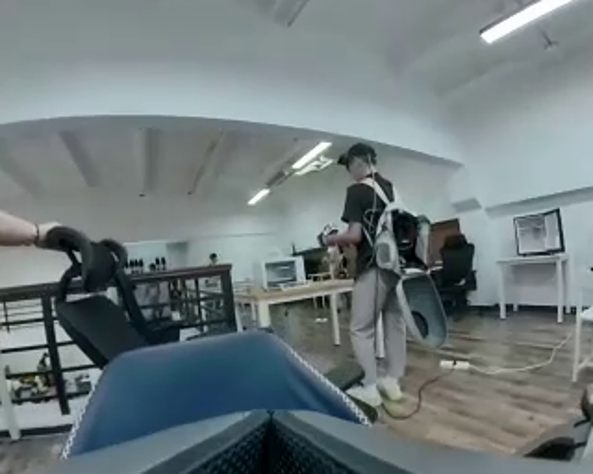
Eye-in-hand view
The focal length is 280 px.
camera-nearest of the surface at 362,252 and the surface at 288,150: surface at 362,252
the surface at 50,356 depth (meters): 1.21
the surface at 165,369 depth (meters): 0.32
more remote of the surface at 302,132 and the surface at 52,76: surface at 302,132
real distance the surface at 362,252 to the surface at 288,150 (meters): 3.63
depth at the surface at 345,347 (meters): 2.75
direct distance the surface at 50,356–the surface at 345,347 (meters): 2.57
